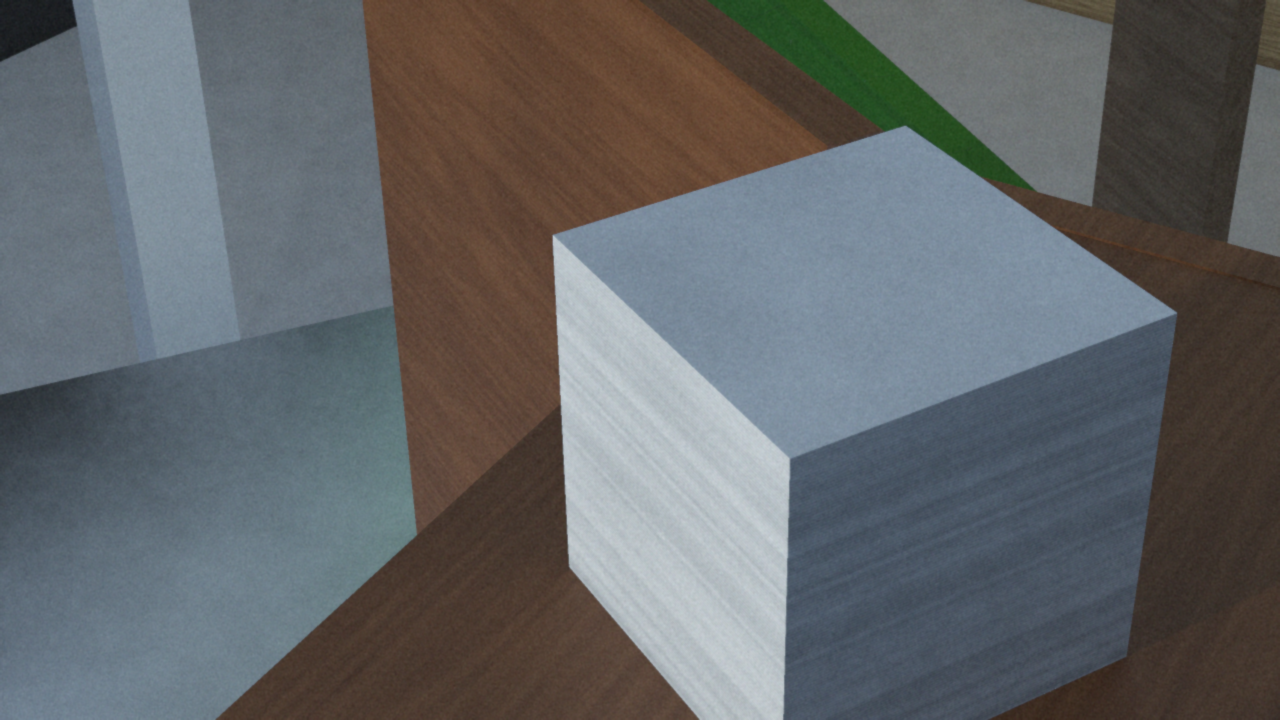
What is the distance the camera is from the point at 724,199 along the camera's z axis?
26.7 centimetres

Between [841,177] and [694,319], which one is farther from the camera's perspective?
[841,177]

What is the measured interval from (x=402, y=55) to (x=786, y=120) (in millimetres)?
206

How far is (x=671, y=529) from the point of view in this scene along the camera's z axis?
0.838ft

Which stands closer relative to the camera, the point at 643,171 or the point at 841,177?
the point at 841,177

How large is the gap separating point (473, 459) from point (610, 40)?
0.20 metres

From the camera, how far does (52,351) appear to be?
2612mm

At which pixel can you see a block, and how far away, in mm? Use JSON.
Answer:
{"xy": [857, 439], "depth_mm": 226}

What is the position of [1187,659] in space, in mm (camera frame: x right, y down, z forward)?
(70, 38, 273)

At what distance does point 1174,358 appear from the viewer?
1.078 feet

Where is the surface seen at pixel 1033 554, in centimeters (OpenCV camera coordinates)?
(4.7, 2.3, 25.2)

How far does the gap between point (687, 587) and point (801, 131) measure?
154 mm

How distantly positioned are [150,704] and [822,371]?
776 mm

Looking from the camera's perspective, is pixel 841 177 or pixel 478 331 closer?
pixel 841 177

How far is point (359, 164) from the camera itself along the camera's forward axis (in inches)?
117.43

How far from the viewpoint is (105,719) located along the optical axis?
3.115 ft

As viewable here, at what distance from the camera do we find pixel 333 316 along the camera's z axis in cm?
266.4

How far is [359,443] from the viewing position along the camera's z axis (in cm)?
111.5
